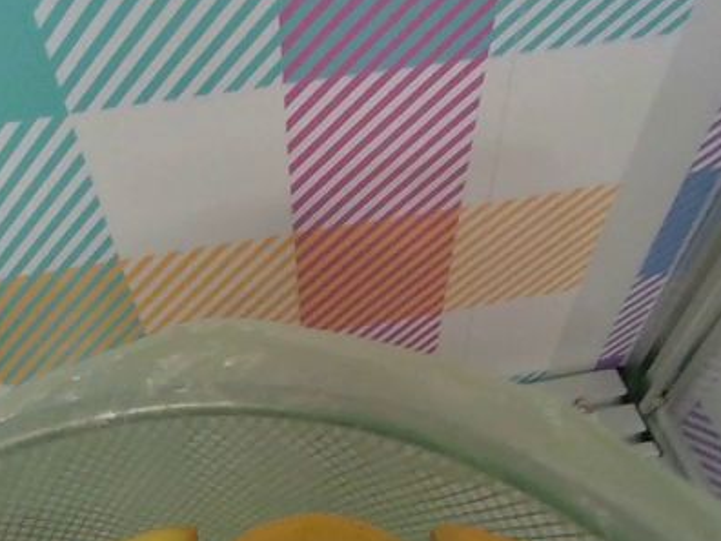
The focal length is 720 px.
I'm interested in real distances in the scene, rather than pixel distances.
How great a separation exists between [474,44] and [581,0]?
46 mm

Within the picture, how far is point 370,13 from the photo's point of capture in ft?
0.925

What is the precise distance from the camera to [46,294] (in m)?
0.351

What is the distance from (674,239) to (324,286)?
21.2 cm

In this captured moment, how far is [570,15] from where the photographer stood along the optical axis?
30.5 cm

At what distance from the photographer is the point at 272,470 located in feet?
0.588

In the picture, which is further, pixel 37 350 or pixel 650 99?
pixel 37 350

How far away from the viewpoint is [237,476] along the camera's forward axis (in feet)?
0.597

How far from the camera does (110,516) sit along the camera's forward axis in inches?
7.21

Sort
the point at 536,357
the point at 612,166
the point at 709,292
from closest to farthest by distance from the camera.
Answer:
the point at 612,166, the point at 709,292, the point at 536,357

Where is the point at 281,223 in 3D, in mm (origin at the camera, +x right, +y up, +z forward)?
(-40, 23, 354)

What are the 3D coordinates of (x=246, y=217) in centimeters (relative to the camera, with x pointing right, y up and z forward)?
(-5.5, 2.5, 34.5)

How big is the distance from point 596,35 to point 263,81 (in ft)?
0.471

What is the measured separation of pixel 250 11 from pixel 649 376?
38.4 cm

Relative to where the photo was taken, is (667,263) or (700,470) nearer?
(667,263)

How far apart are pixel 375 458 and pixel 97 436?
0.216 feet

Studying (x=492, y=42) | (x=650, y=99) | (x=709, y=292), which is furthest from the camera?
(x=709, y=292)

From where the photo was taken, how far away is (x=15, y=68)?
10.26 inches

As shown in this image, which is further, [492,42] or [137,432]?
[492,42]

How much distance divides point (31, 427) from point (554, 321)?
0.379 m

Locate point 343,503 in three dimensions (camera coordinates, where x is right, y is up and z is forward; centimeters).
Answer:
(-0.5, -6.0, 18.3)

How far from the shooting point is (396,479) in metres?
0.171

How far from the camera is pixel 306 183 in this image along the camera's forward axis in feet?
1.111
